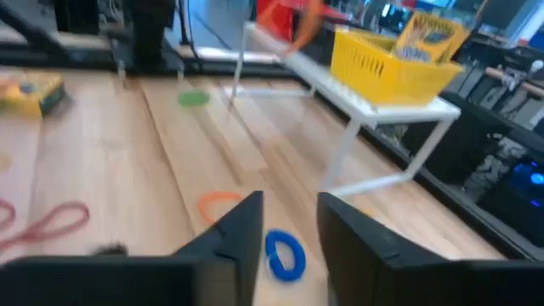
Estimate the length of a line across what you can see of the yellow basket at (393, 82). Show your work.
Actual span ~ 14.4 cm
Edge pixels: (333, 51), (438, 93)
Apparent span = sqrt((438 - 333)**2 + (93 - 51)**2) = 113 px
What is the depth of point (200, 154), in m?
0.39
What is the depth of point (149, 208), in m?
0.29
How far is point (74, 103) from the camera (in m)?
0.41
